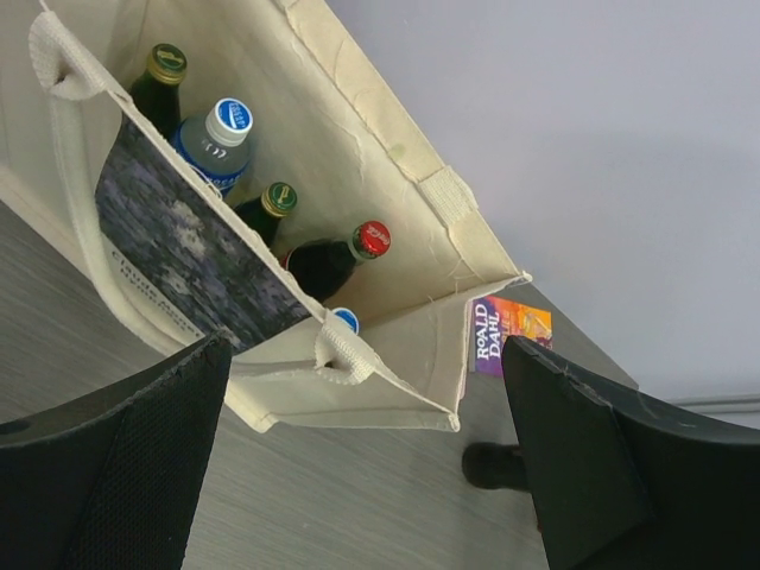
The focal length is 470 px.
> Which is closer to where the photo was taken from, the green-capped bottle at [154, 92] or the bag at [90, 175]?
The bag
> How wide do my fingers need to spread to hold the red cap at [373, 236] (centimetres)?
Roughly 2.7cm
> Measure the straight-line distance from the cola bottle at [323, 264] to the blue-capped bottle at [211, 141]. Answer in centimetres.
Roughly 12.9cm
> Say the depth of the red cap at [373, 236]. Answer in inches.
Roughly 13.8in
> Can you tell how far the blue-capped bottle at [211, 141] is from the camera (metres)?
Roughly 0.360m
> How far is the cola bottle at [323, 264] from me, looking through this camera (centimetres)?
Roughly 39.4cm
